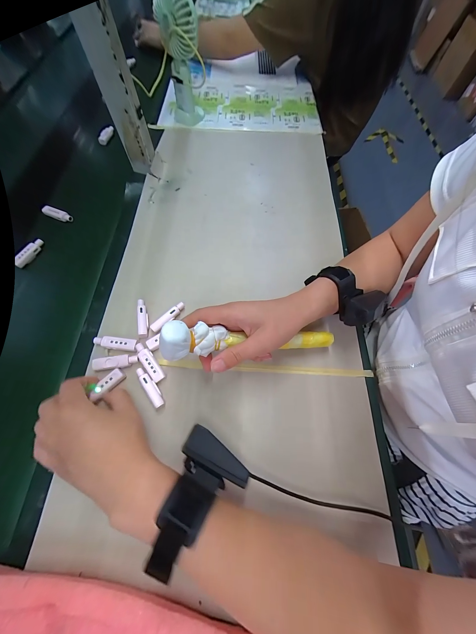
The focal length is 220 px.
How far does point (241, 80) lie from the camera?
627 millimetres

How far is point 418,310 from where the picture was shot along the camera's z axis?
23.1cm

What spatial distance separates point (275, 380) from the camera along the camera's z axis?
0.300 m

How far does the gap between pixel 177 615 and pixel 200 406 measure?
6.51 inches

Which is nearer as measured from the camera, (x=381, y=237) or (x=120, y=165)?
(x=381, y=237)

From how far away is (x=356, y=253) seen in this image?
338 millimetres

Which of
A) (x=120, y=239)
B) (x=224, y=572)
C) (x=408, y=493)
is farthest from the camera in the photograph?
(x=120, y=239)

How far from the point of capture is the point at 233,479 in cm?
20.9

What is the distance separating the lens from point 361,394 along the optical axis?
0.287 meters

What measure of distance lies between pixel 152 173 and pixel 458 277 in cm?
49.7

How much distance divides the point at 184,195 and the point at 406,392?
0.480m

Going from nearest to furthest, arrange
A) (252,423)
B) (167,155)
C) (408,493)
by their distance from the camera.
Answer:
1. (252,423)
2. (408,493)
3. (167,155)

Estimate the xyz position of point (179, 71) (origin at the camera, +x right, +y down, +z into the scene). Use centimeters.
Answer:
(-11.9, -50.1, 45.5)

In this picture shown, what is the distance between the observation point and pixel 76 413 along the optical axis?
0.209 meters

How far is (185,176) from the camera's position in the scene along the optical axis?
46.2 cm

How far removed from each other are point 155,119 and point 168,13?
8.02 inches

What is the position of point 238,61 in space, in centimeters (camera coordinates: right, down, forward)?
(0.1, -73.6, 64.2)

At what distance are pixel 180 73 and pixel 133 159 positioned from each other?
0.219 metres

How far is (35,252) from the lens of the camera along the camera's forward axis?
0.380 meters

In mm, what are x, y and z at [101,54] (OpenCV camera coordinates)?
(-180, -346, 294)

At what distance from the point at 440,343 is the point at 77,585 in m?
0.382

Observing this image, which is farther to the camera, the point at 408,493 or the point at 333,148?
the point at 333,148

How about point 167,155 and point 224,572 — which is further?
point 167,155
